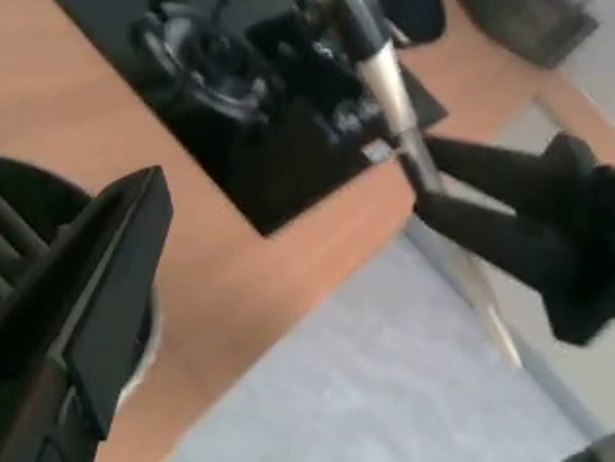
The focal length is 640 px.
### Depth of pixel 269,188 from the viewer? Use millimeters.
Approximately 753 mm.

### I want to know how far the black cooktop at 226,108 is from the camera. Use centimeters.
Depth: 78.5 cm.

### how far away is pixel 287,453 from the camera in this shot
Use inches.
It's about 62.4 in away.

